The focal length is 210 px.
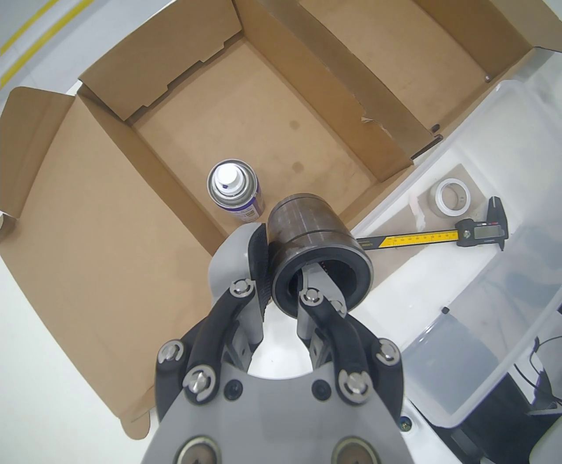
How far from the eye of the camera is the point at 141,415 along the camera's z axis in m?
0.247

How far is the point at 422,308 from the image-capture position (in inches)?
10.56

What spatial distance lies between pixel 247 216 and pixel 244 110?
15.5cm

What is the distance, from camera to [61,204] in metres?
0.242

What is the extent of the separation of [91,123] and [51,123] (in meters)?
0.060

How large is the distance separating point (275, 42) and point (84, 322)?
428 mm

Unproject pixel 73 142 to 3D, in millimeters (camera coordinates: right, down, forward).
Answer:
(-230, -112, 224)

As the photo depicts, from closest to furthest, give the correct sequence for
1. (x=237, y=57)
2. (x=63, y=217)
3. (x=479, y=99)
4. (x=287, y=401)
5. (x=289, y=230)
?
(x=287, y=401), (x=289, y=230), (x=479, y=99), (x=63, y=217), (x=237, y=57)

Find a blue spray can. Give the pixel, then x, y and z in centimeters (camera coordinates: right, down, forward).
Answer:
(235, 186), at (-3.2, -4.3, 16.8)

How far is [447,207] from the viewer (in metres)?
0.271

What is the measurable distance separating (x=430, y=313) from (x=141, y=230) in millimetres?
366

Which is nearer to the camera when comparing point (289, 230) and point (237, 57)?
point (289, 230)

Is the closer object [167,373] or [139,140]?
[167,373]

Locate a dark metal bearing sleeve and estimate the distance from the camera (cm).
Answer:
(313,245), 10.9 cm

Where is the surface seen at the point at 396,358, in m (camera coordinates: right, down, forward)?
(0.042, 0.040, 0.070)

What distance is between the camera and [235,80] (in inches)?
10.93

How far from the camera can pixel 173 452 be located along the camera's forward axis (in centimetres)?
4.7

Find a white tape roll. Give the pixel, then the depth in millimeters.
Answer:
[452, 197], 270 millimeters

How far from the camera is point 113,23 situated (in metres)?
1.129

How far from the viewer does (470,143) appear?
27.5cm

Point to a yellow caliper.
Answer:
(444, 237)
